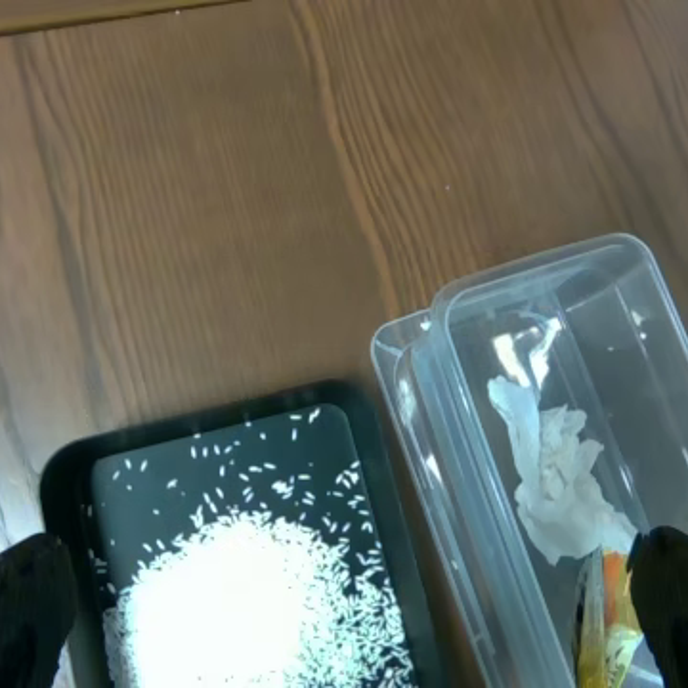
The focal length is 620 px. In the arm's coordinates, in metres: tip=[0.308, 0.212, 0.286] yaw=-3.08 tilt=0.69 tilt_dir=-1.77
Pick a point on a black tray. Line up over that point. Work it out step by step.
Black tray: pixel (100, 524)
Going straight down, the gripper lands at: (243, 499)
Gap right in the picture ~ -0.081 m
Gap up in the picture ~ -0.015 m
Picture right, in the arm's axes = (cos(yaw), sin(yaw)) = (cos(-3.08), sin(-3.08)) = (-0.998, -0.062)
Picture up, in the arm's axes = (-sin(yaw), cos(yaw)) = (0.062, -0.998)
Move = gap right * picture right + gap up * picture up = -0.081 * (-0.998, -0.062) + (-0.015) * (0.062, -0.998) = (0.080, 0.020) m
Goal = tip + move = (0.308, 0.212) + (0.080, 0.020) = (0.388, 0.232) m
Distance to move = sqrt(0.080**2 + 0.020**2) = 0.082 m
Lined up before moving (within 0.02 m)? 0.082 >= 0.02, so no
